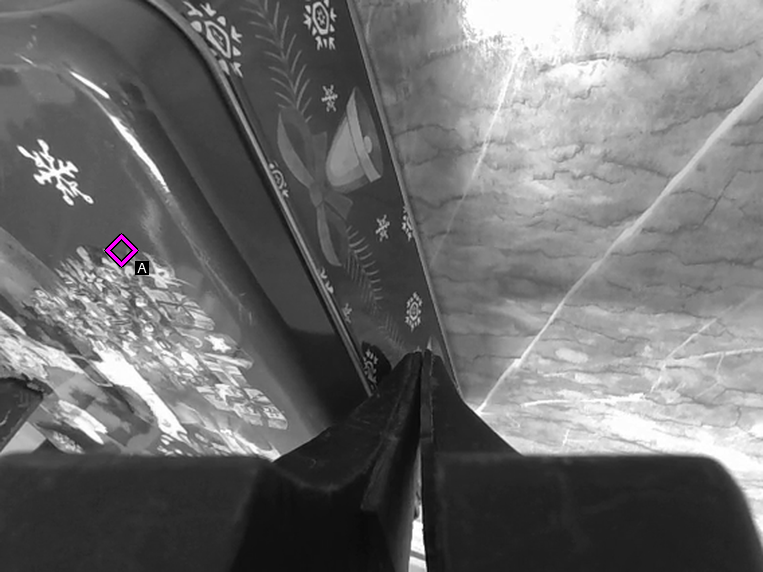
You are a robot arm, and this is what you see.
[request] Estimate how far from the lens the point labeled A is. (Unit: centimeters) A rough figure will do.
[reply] About 9 cm from the camera.
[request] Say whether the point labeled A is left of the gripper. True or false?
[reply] true
